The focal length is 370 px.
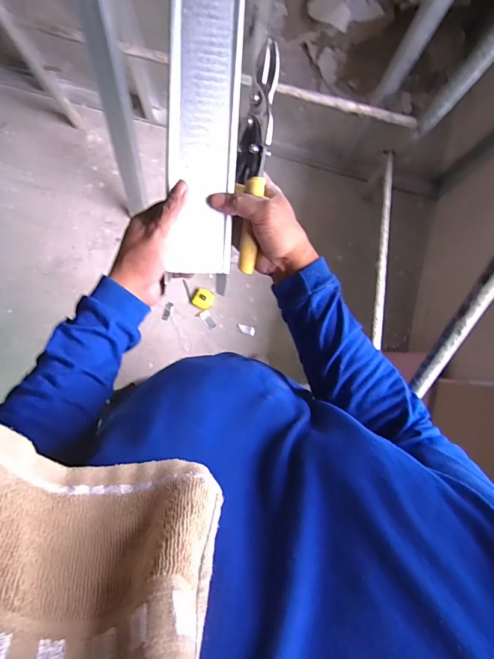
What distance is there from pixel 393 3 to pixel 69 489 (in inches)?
67.28

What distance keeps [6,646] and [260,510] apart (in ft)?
0.43

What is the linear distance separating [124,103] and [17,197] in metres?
0.72

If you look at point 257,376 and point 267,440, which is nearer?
point 267,440

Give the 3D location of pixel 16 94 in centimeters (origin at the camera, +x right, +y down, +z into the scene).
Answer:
(-83.7, -85.4, 134.2)

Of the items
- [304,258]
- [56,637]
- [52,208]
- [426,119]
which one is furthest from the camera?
[52,208]

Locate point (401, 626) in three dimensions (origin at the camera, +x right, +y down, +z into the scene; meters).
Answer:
(0.070, 0.134, 0.167)

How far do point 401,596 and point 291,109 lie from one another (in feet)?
5.24

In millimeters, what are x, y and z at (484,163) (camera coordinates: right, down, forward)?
(698, -489, 1088)

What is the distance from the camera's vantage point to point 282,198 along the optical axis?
0.41 m

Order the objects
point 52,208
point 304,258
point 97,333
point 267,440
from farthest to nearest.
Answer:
point 52,208 → point 304,258 → point 97,333 → point 267,440

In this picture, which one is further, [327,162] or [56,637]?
[327,162]

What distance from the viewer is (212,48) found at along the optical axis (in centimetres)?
37.3

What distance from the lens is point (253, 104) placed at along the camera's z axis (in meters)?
0.40

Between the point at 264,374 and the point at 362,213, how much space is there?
45.60 inches

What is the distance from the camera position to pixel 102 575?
16.2 cm

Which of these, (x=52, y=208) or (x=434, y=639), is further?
(x=52, y=208)

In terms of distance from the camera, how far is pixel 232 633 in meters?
0.16

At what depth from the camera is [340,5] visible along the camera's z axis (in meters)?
1.26

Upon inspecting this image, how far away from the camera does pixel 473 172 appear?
44.72 inches

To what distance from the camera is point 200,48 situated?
0.37 m

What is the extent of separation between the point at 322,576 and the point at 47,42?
6.148 feet

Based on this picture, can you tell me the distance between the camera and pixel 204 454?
256 millimetres
